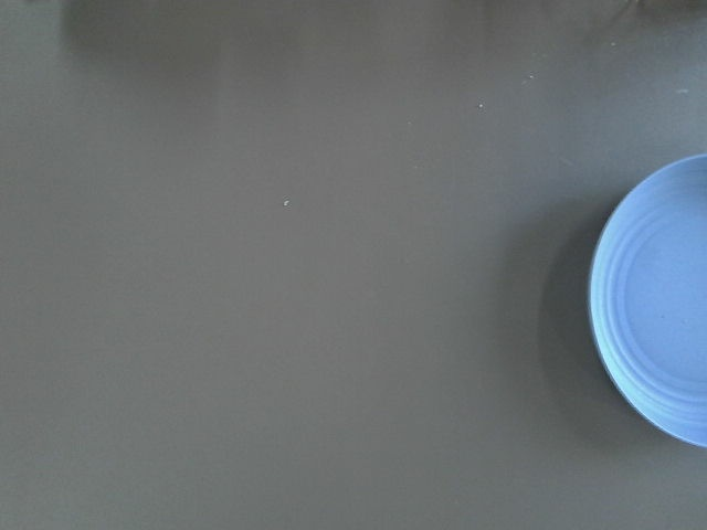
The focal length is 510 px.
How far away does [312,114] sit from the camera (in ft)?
1.300

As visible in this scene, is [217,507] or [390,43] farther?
[390,43]

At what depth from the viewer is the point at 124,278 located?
37.5 centimetres

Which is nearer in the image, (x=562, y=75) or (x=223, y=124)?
(x=223, y=124)

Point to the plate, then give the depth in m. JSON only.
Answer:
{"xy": [664, 298], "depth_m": 0.408}

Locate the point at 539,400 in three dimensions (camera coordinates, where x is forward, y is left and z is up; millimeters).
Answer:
(396, -143, -102)

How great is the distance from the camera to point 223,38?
15.55 inches

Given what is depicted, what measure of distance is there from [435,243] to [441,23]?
0.581 ft

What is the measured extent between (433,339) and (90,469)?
0.868 feet

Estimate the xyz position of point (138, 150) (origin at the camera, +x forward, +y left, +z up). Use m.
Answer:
(0.383, 0.161, 0.088)

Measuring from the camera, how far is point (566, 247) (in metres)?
0.407

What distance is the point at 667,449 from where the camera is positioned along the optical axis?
40.2 centimetres

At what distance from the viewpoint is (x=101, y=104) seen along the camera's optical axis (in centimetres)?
38.3

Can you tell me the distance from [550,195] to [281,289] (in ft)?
0.737

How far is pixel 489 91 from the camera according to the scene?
1.345 feet

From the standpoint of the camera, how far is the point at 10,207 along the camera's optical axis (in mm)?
372

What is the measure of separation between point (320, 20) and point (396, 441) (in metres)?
0.329
